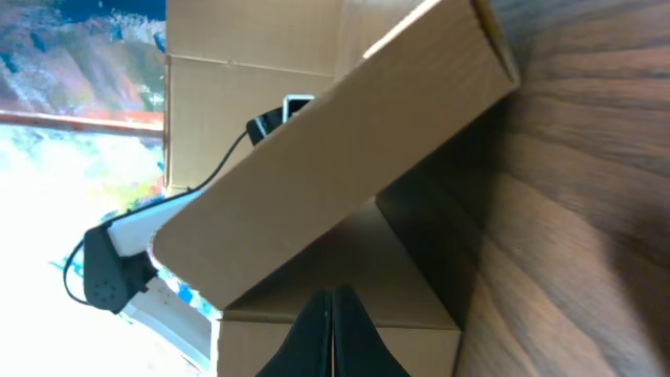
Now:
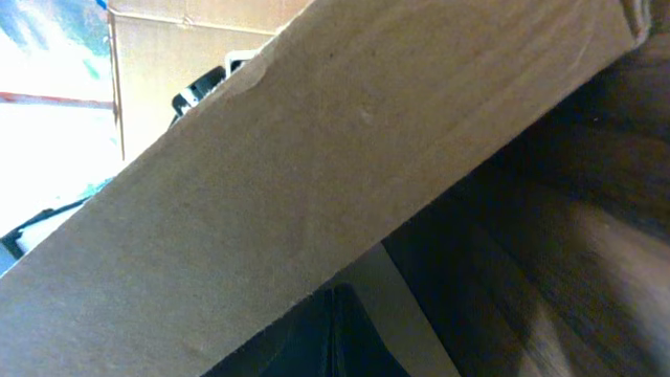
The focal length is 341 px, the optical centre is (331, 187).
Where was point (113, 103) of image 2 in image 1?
[163, 131]
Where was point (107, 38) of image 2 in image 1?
[163, 76]
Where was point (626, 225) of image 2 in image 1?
[512, 177]
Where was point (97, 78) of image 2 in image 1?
[151, 110]
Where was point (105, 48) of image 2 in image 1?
[160, 85]
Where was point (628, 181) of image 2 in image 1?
[513, 155]
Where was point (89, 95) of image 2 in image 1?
[143, 125]
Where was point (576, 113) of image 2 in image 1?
[495, 122]
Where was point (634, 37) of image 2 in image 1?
[512, 83]
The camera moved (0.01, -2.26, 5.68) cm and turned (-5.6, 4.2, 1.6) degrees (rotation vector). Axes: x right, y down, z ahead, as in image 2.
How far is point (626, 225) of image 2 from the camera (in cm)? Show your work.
In image 1: (512, 177)
Lens distortion: small
With the camera's turn undone = (512, 177) rotated by (5.6, -4.2, -1.6) degrees = (482, 140)
Shift in x = 482 - 626 = -144 px
Pixels from centre = 482 - 331 = 151 px
Depth = (focal length · move right - pixels from centre · move ahead) / shift = (341 · 0.01 - 151 · 5.68) / (-144) = (3.41 - 857.68) / (-144) = -854.27 / (-144) = 5.9 cm
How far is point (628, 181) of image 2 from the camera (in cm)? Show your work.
In image 1: (513, 155)
Lens distortion: small
With the camera's turn undone = (513, 155) rotated by (5.6, -4.2, -1.6) degrees = (483, 118)
Shift in x = 483 - 628 = -145 px
Pixels from centre = 483 - 331 = 152 px
Depth = (focal length · move right - pixels from centre · move ahead) / shift = (341 · 0.01 - 152 · 5.68) / (-145) = (3.41 - 863.36) / (-145) = -859.95 / (-145) = 5.9 cm
